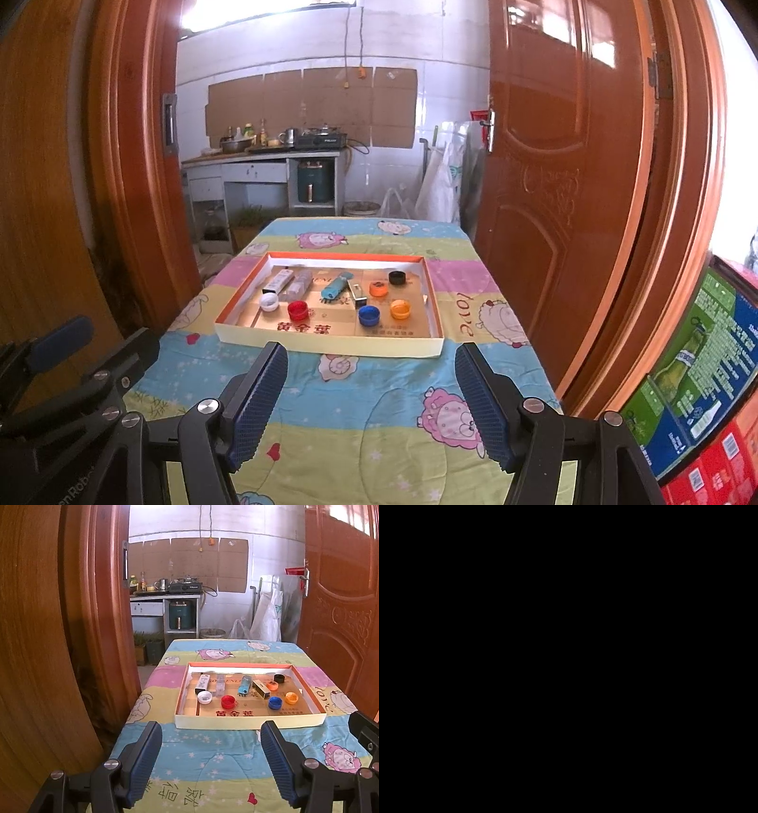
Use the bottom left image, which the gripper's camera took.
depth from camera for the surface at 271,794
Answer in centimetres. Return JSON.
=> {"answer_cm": 20.9}
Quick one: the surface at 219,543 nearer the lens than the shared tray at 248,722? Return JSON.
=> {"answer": false}
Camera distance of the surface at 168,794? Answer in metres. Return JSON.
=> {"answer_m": 0.224}
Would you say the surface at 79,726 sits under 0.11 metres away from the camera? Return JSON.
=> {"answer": false}
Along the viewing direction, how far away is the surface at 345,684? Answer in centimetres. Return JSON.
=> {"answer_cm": 68.0}
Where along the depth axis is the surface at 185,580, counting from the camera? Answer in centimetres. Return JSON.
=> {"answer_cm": 180.0}
